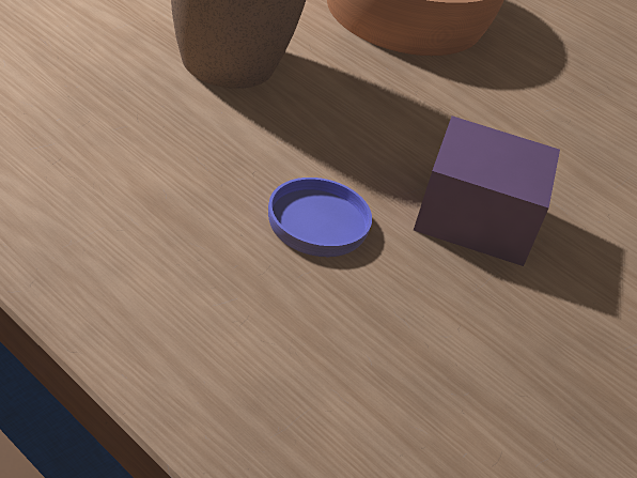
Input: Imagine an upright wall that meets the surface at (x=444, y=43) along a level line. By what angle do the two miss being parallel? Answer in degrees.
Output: approximately 15°
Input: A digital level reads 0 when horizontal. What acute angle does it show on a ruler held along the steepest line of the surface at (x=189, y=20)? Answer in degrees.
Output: approximately 81°
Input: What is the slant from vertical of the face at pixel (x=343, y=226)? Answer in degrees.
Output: approximately 90°
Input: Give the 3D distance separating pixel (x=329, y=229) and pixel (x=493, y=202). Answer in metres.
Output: approximately 0.090 metres
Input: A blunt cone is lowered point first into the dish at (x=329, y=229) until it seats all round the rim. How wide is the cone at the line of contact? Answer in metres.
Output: approximately 0.054 metres
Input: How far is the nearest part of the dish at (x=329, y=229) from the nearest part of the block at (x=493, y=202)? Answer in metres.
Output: approximately 0.026 metres
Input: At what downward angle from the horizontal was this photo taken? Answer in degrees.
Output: approximately 41°
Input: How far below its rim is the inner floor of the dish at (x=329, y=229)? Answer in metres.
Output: approximately 0.007 metres
